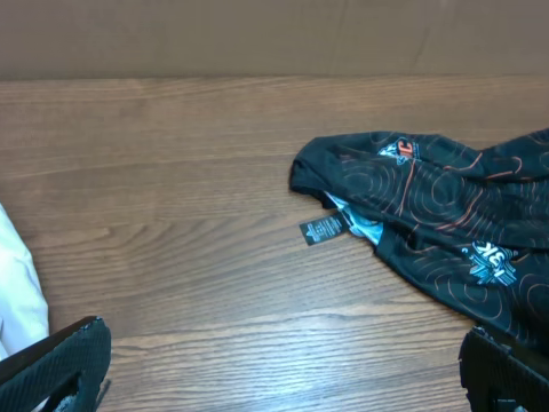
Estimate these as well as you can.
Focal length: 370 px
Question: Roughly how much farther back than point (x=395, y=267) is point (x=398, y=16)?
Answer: about 4.7 in

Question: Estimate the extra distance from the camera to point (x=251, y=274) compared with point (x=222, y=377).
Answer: about 2.3 in

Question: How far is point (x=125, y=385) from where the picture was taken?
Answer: about 12.9 in

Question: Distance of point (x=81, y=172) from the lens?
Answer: about 17.8 in

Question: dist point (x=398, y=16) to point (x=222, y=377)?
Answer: about 20.6 in

